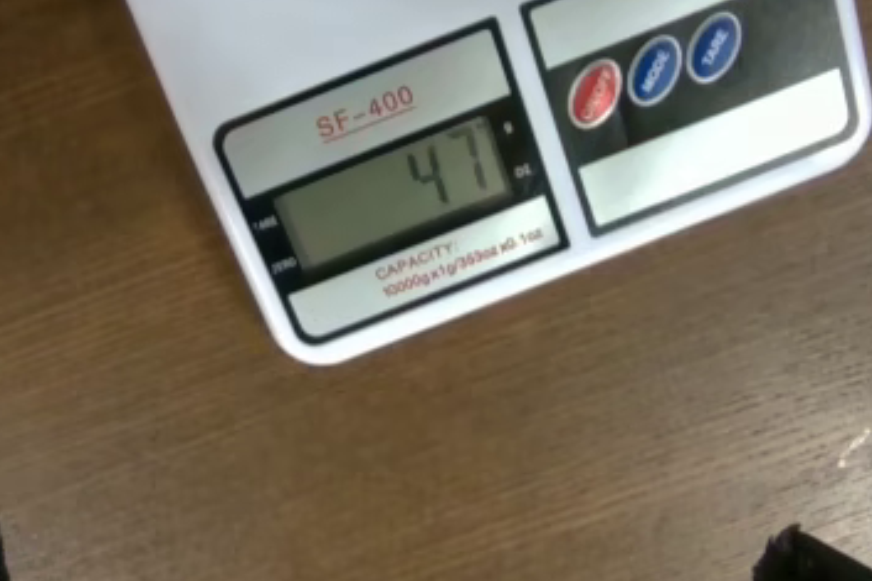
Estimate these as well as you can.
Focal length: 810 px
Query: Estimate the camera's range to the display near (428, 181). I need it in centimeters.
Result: 18.5 cm
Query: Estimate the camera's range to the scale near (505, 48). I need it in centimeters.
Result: 17.8 cm
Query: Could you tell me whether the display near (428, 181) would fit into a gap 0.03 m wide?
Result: yes
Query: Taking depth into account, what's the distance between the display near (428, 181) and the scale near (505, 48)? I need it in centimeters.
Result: 3.4 cm
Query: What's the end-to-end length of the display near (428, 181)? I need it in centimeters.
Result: 5.2 cm
